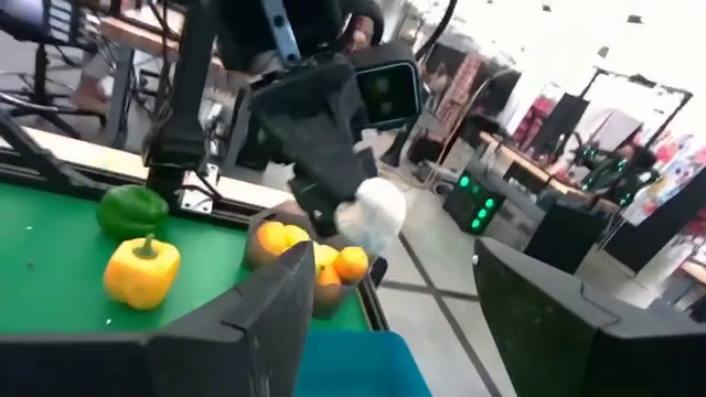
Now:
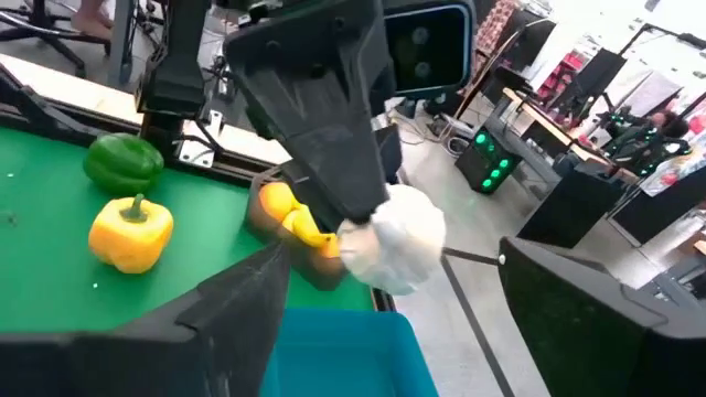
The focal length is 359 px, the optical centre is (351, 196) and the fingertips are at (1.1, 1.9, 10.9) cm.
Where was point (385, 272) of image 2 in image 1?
[368, 231]
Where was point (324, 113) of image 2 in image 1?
[321, 137]
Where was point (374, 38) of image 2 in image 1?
[351, 88]
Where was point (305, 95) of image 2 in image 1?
[307, 126]
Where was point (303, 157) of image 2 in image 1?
[309, 164]
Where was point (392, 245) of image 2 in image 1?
[370, 209]
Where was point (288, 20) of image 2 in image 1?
[293, 81]
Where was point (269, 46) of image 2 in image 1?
[283, 98]
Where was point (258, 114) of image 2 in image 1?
[275, 142]
